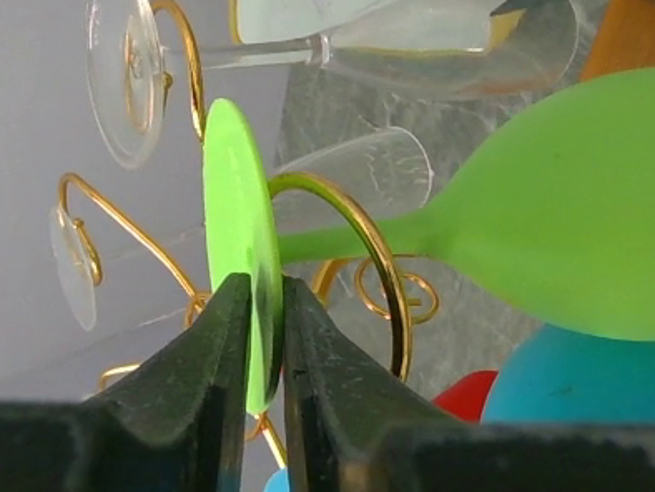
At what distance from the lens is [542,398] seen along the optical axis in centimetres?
21.2

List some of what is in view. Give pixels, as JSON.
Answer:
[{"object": "green wine glass", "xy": [637, 211]}]

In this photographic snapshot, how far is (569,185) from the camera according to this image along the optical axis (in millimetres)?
171

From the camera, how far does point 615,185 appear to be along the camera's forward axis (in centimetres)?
17.0

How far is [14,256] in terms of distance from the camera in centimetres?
62.4

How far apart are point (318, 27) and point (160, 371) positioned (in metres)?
0.429

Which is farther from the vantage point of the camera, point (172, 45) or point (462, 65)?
point (462, 65)

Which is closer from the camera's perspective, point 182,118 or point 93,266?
point 93,266

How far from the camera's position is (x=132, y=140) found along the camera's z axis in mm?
222

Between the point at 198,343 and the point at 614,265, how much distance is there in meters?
0.115

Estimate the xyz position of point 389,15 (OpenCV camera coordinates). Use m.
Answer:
(0.026, -0.095, 0.266)

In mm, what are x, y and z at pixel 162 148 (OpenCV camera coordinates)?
(-172, -101, 659)

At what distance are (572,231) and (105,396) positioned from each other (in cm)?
12.9

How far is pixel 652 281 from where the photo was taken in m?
0.173

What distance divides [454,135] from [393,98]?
7.5cm

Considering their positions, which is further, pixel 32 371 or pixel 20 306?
pixel 32 371

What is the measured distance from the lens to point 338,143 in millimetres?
666

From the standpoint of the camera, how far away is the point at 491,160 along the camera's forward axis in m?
0.179
